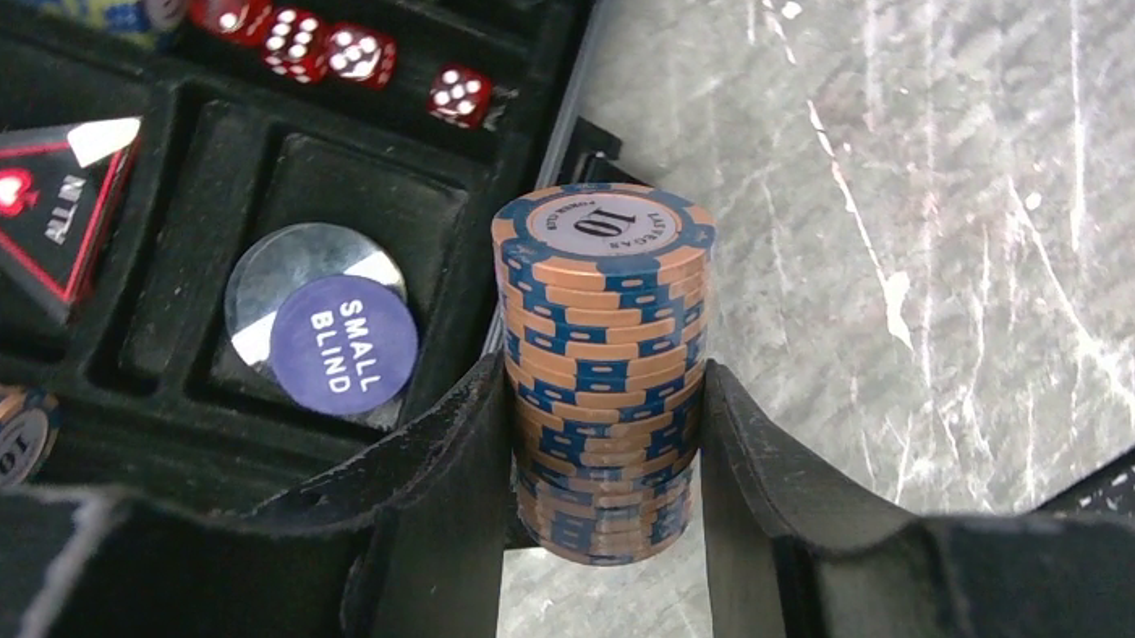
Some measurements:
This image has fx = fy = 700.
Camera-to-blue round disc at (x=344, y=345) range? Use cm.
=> ~24 centimetres.
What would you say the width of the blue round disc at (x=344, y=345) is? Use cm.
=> ~5 centimetres.
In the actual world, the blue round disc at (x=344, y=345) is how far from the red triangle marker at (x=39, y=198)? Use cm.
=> ~10 centimetres.
